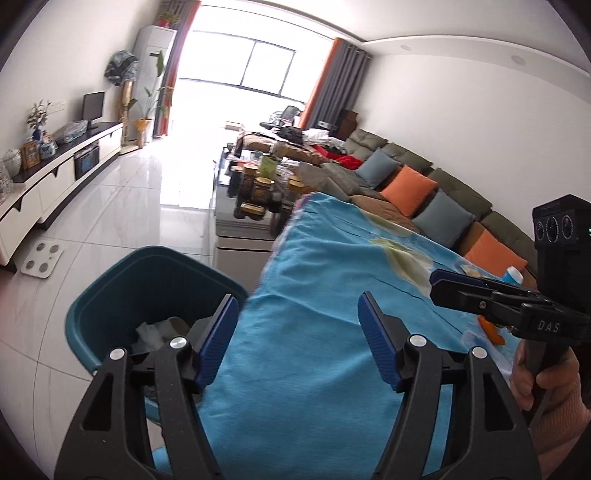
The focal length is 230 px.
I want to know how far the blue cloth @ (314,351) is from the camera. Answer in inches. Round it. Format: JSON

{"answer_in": 6}

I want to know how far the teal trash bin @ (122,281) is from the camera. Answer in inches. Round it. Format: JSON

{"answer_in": 8}

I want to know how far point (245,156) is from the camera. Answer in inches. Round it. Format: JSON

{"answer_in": 59}

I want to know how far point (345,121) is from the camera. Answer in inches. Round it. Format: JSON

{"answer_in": 120}

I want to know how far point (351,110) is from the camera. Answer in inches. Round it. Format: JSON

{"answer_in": 119}

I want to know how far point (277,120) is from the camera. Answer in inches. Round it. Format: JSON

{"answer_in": 141}

